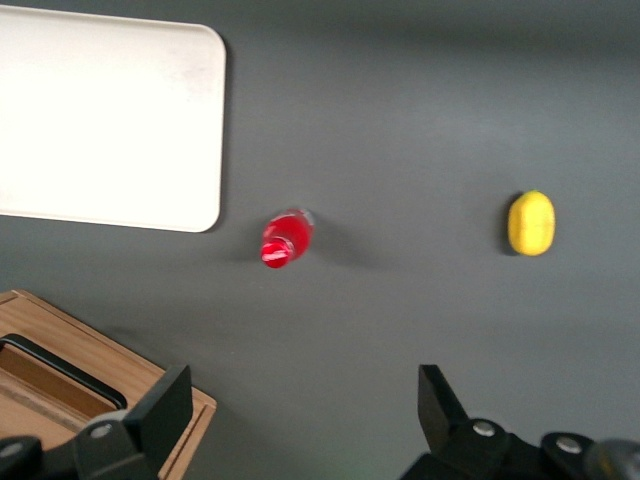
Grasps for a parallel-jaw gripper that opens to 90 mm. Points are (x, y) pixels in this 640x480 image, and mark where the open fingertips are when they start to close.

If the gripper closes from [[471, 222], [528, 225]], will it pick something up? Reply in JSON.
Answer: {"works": false, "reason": "finger_hits_object"}

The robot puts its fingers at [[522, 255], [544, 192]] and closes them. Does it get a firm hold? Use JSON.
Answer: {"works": true}

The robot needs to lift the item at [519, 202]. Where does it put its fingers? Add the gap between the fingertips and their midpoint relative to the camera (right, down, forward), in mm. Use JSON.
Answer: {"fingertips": [[496, 216], [558, 218]], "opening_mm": 85, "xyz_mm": [275, -32, 520]}

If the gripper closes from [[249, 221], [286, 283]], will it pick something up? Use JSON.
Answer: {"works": true}

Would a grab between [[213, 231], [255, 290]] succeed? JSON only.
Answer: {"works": false, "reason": "misses"}

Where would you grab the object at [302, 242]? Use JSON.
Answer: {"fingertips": [[258, 229], [307, 255]]}

